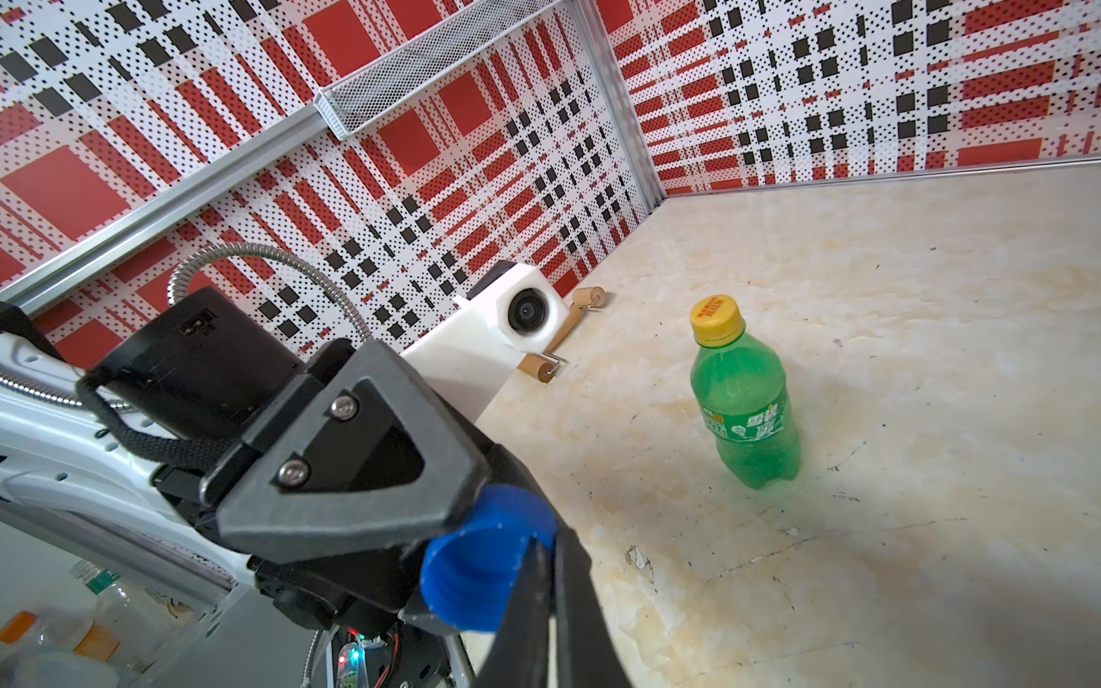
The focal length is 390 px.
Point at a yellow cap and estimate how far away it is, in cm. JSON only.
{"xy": [717, 319], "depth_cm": 24.3}
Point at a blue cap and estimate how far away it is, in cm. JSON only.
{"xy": [472, 560], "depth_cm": 9.5}
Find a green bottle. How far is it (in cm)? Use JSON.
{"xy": [740, 380], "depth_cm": 25.6}
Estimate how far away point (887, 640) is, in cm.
22.2
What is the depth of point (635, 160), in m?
0.809
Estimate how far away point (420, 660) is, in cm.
33.8
